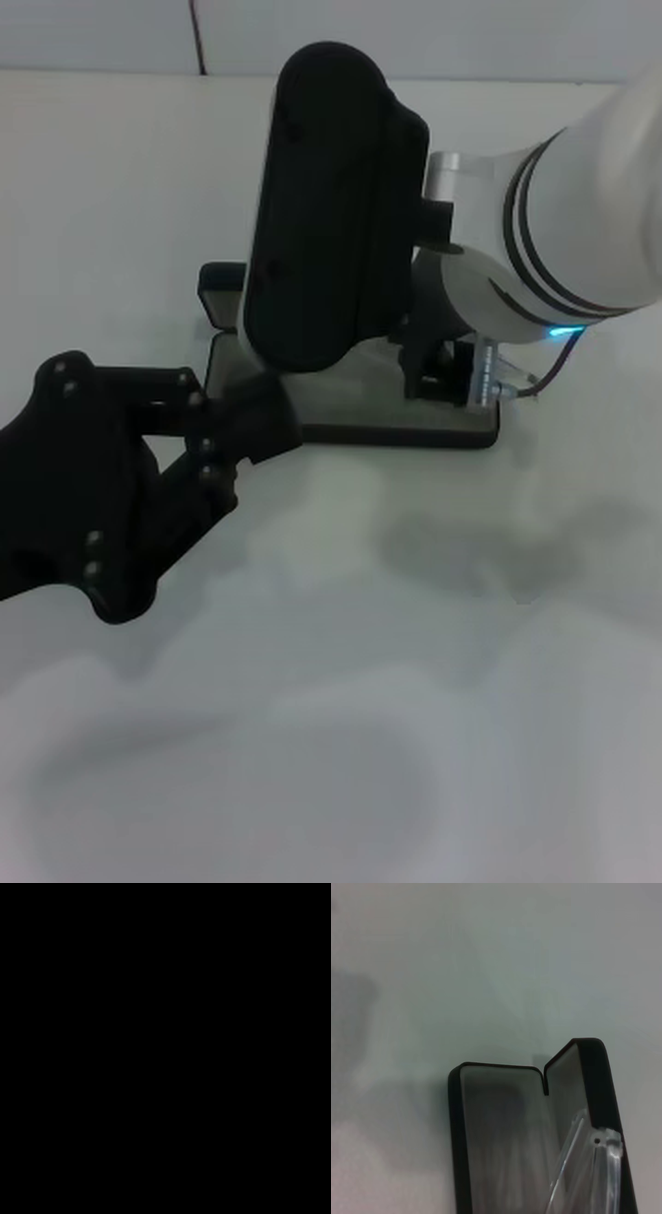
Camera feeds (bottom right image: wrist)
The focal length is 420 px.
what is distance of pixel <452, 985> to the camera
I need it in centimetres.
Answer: 28 centimetres.
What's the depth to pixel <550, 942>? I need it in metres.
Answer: 0.33 metres.
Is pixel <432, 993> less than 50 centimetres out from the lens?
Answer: Yes.
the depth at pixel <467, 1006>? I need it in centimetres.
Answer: 28 centimetres.
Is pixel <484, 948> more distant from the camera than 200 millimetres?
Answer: Yes.
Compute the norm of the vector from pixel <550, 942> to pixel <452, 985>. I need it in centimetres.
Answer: 10 centimetres.
